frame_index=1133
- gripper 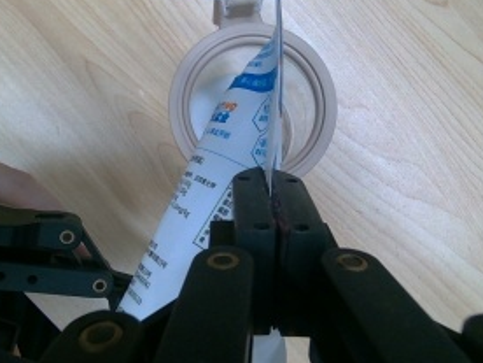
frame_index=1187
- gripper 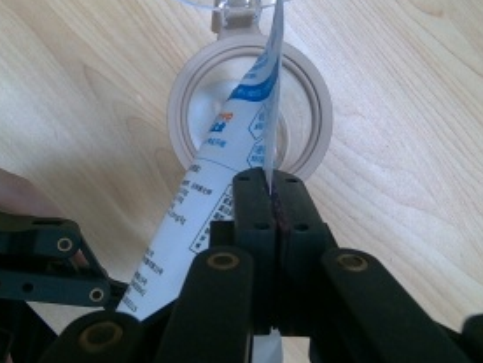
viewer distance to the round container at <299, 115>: 7.4 inches
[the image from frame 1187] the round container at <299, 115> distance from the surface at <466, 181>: 7.0 inches
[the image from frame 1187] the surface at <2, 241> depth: 4.0 inches
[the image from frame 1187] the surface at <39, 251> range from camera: 4.4 inches
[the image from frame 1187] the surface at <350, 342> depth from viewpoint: 2.4 inches
